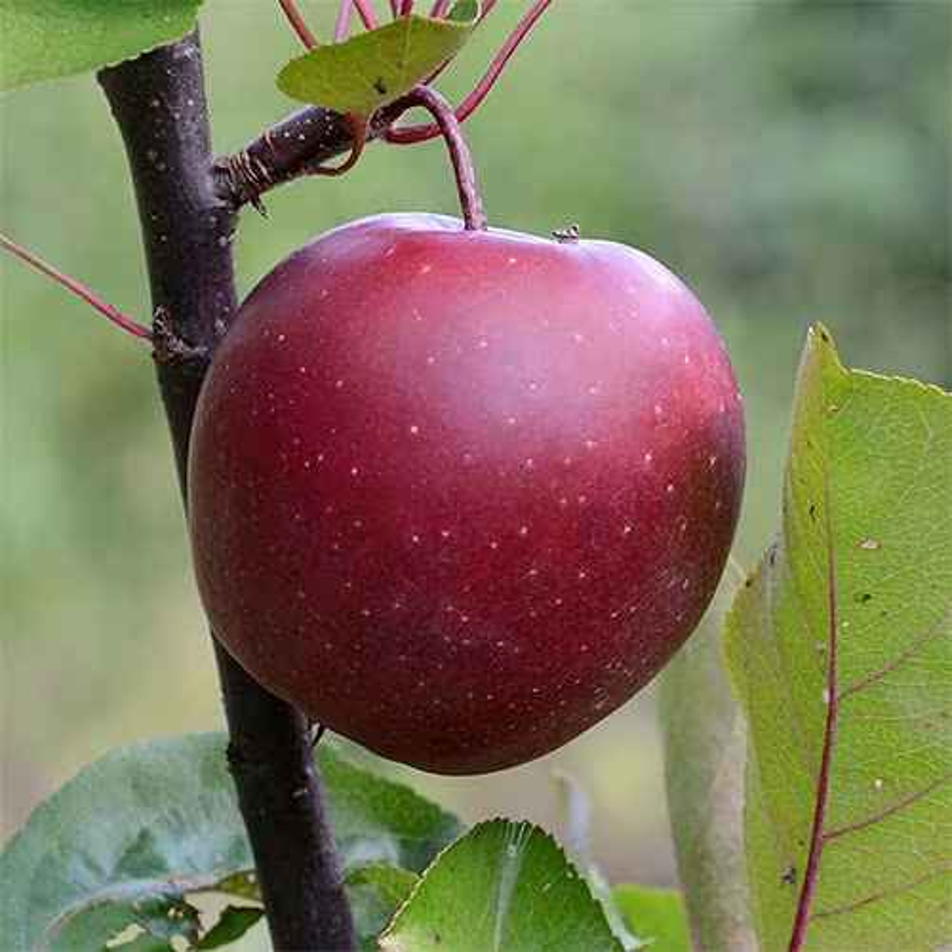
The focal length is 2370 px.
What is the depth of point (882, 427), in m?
0.293
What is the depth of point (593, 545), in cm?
29.7
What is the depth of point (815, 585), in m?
0.305
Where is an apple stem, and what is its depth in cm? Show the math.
Pixel: (456, 151)
Endpoints: (421, 84), (486, 229)
Apparent span = sqrt((486 - 421)^2 + (229 - 84)^2) = 159 px
Real span: about 2.0 cm
Depth = focal length * real span / apparent span = 2370 * 2.0 / 159 = 29.8 cm
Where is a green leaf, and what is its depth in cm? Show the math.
Pixel: (374, 63)
Endpoints: (282, 92), (471, 31)
Apparent span = sqrt((471 - 282)^2 + (92 - 31)^2) = 199 px
Real span: about 2.4 cm
Depth = focal length * real span / apparent span = 2370 * 2.4 / 199 = 28.6 cm
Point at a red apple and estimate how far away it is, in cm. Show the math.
Pixel: (463, 486)
Endpoints: (227, 646), (707, 315)
Apparent span = sqrt((707 - 227)^2 + (646 - 315)^2) = 583 px
Real span: about 7.3 cm
Depth = focal length * real span / apparent span = 2370 * 7.3 / 583 = 29.7 cm
